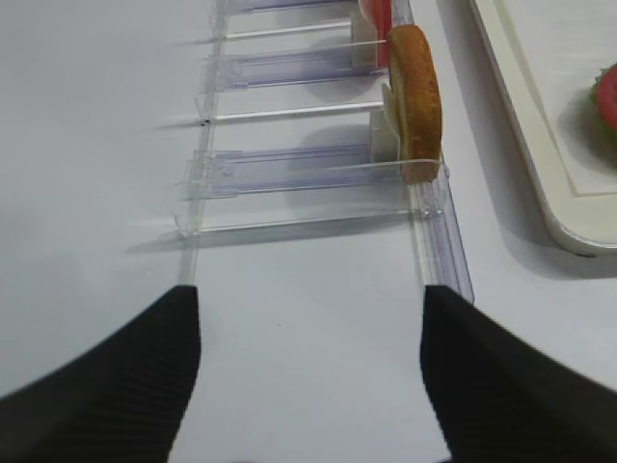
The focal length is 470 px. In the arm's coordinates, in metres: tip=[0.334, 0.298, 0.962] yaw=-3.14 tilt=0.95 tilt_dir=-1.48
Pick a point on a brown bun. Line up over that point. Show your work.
Brown bun: at (416, 96)
Where the gripper would land: (345, 421)
Error right in the picture: about 0.051 m
Error up in the picture: about 0.150 m
Picture right, in the arm's axes = (cos(yaw), sin(yaw)) = (cos(-3.14), sin(-3.14)) = (-1.000, -0.002)
Picture up, in the arm's axes = (-sin(yaw), cos(yaw)) = (0.002, -1.000)
Move = error right * picture right + error up * picture up = 0.051 * (-1.000, -0.002) + 0.150 * (0.002, -1.000) = (-0.051, -0.150) m
New position = tip + move = (0.334, 0.298) + (-0.051, -0.150) = (0.283, 0.148) m
Distance to move = sqrt((-0.051)^2 + (-0.150)^2) = 0.158 m
Lined up before moving (within 0.02 m)? 0.158 >= 0.02, so no
